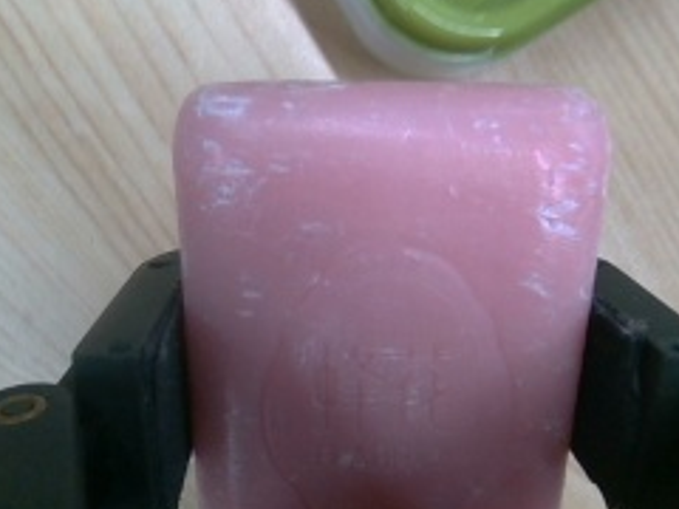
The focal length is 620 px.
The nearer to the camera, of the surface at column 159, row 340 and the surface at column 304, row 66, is the surface at column 159, row 340.
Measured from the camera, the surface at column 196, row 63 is 14.2 cm away.
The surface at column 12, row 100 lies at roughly 14.0 cm from the camera.
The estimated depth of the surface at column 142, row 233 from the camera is 14.6 cm.
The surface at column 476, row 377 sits 7.5 cm from the camera.
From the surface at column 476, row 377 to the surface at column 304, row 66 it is 9.4 cm.
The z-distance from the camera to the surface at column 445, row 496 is 7.8 cm.
